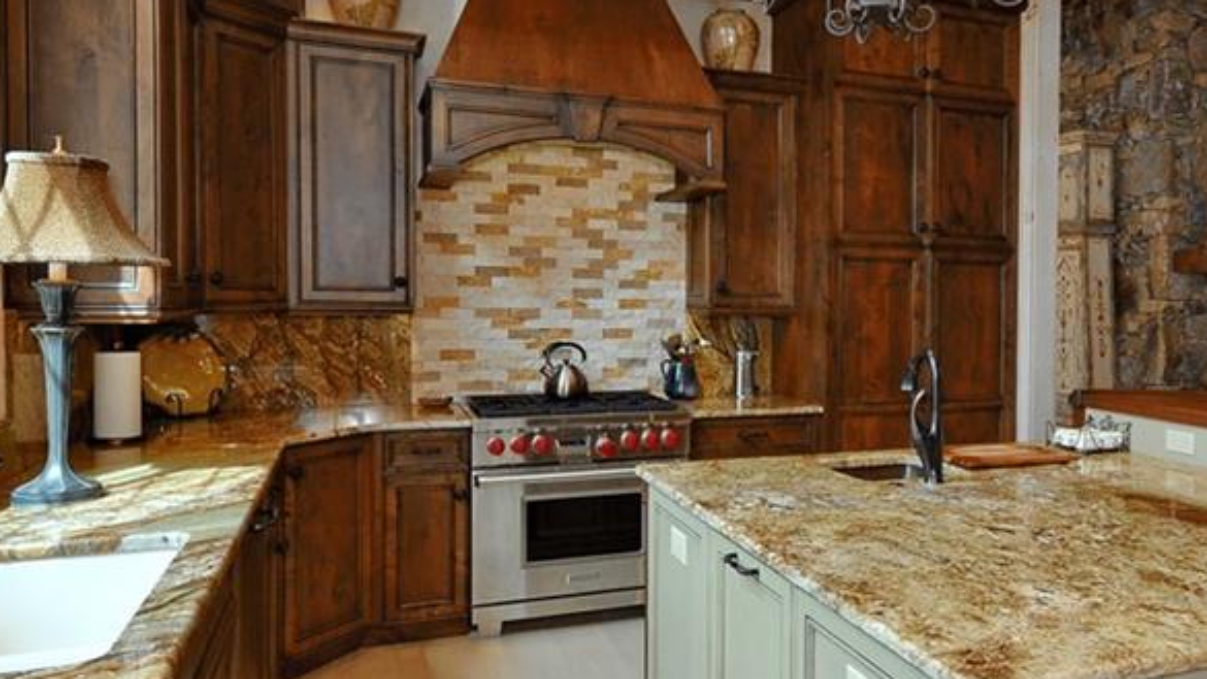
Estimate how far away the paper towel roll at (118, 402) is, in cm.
290.4
